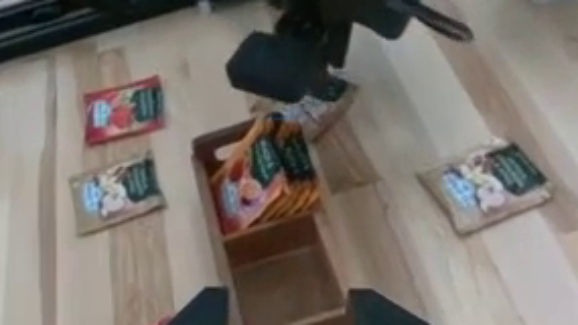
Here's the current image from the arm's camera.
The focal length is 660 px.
How far is pixel column 15, row 33 from where the picture was taken? A rough figure will do. Reply in plain English.

Looks like 27 inches.

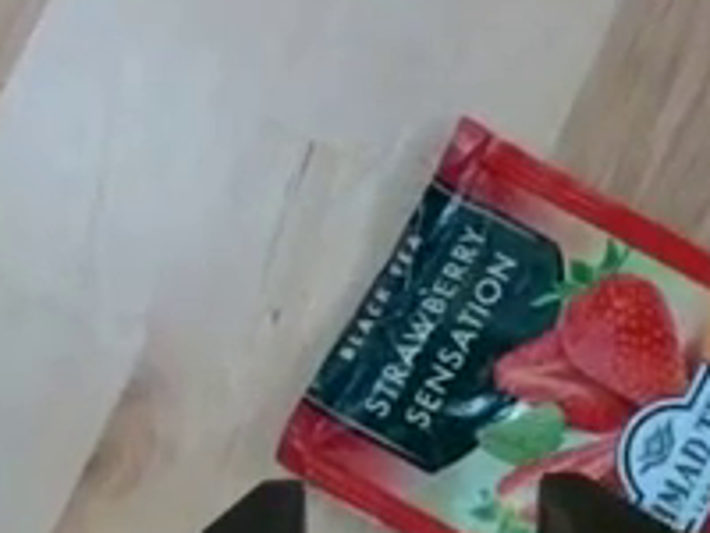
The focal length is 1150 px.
How far is pixel column 246, row 161 from where the picture was taken? A rough figure will do. Reply in plain English.

Looks like 8 inches.

